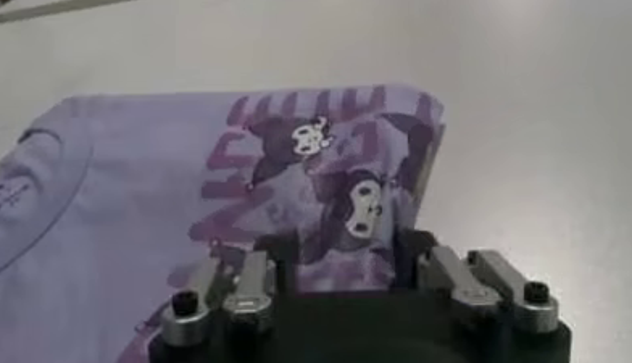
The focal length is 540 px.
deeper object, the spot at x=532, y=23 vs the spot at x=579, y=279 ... spot at x=532, y=23
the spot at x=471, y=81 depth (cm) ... 30.5
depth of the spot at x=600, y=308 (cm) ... 18.2
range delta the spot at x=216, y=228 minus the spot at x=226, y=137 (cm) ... -4.0
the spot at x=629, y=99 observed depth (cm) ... 25.2
